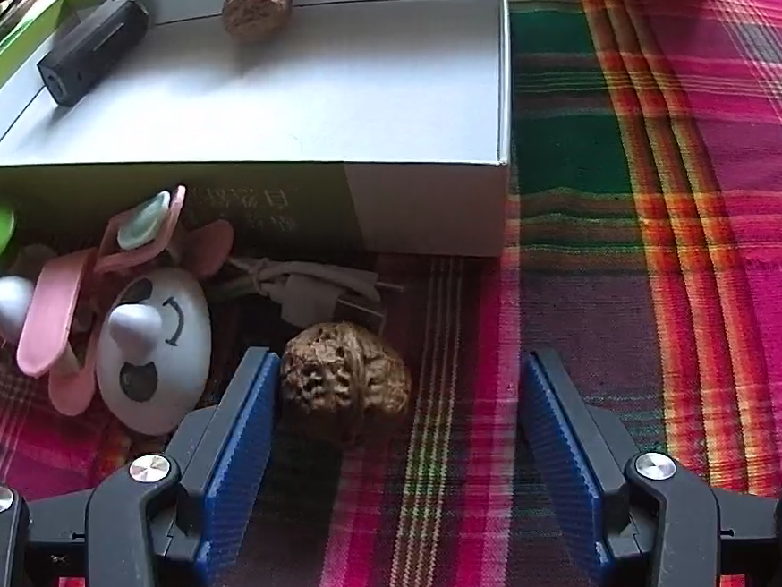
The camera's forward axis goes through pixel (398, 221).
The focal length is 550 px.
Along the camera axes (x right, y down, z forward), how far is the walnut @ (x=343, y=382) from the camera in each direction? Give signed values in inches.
(-0.4, 1.3, 4.3)
